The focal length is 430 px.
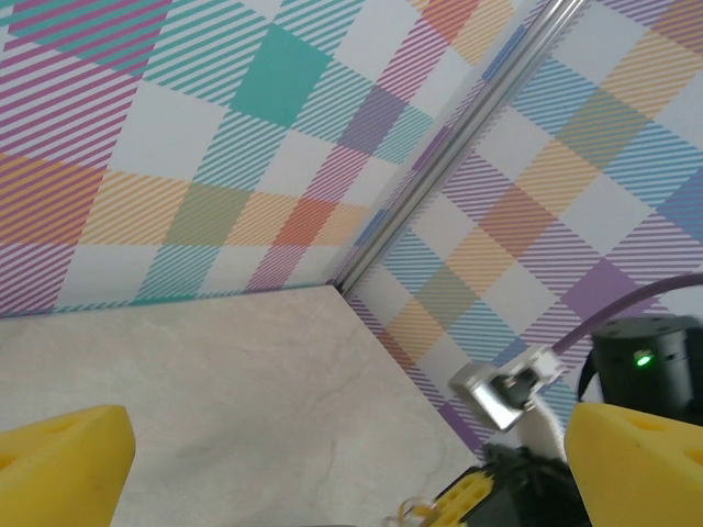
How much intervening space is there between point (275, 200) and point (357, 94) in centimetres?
16.6

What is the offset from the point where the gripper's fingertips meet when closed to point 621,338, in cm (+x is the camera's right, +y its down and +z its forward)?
(17.4, 1.2, 17.8)

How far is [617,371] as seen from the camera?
0.273 meters

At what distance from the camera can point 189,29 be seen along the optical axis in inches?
13.34

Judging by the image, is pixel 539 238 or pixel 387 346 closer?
pixel 539 238

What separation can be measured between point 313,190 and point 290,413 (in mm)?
295

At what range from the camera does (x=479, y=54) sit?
61.7 centimetres

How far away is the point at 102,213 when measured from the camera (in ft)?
1.335

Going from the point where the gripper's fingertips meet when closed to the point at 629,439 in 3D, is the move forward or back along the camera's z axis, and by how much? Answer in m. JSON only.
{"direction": "back", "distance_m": 0.019}

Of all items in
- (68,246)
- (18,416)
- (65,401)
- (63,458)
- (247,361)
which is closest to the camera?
(63,458)

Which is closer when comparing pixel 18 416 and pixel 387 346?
pixel 18 416

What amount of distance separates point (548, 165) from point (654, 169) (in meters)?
0.136

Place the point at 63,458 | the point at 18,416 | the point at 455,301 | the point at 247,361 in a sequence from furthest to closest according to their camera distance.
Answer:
the point at 455,301, the point at 247,361, the point at 18,416, the point at 63,458

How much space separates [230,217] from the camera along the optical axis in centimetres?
52.9

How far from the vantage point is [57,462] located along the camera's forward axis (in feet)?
0.233

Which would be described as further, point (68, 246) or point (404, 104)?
point (404, 104)

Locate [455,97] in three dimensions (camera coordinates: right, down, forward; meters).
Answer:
(0.169, -0.258, 0.660)

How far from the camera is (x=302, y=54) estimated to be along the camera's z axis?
424mm

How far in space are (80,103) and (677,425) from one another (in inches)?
15.44

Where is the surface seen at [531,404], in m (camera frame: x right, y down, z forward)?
(0.114, 0.086, 0.263)

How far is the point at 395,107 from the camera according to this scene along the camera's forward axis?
584mm

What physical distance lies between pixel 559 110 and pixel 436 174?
208mm

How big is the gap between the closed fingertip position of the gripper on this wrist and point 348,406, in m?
0.514

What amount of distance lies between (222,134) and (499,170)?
0.467 m

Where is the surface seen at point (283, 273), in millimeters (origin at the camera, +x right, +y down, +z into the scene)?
(-101, 15, 709)

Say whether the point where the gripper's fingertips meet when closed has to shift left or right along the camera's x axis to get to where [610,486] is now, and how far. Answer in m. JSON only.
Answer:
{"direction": "right", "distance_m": 0.049}

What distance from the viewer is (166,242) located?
0.489m
